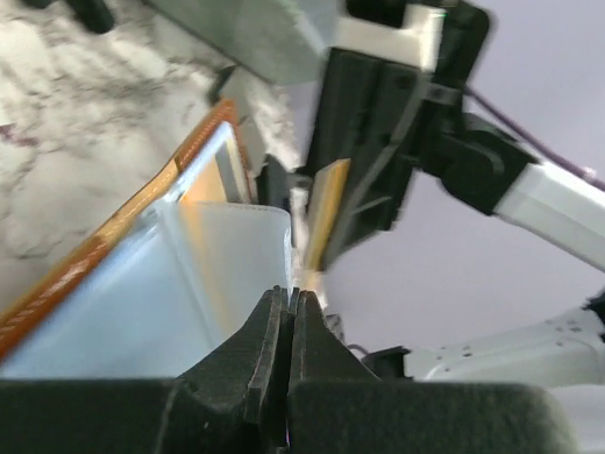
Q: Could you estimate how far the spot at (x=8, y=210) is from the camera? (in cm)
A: 22 cm.
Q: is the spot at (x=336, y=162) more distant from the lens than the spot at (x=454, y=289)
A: No.
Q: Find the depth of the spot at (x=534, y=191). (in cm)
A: 35 cm.
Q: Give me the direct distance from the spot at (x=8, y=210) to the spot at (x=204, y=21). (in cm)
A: 27 cm.
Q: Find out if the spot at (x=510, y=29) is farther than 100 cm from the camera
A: No.
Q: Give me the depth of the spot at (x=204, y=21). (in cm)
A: 42 cm.
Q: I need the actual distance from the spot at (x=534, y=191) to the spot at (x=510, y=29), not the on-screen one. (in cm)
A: 48 cm.
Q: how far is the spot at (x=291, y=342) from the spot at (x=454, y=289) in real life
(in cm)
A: 73 cm.
